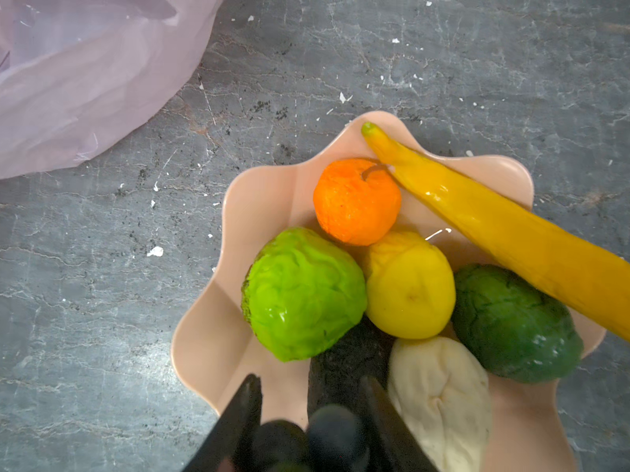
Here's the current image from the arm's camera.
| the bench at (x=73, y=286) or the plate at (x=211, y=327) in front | the plate |
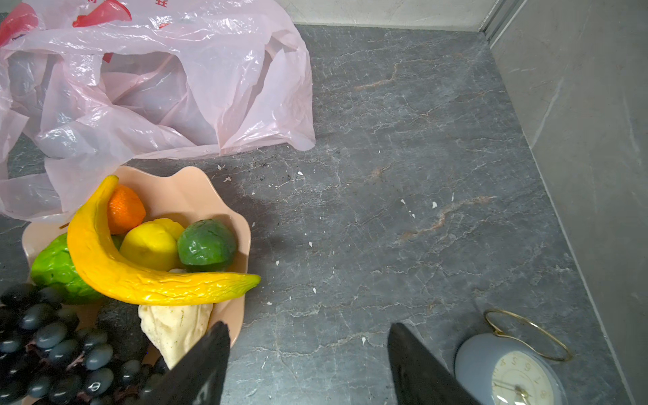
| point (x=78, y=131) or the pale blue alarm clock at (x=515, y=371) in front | the pale blue alarm clock at (x=515, y=371) |
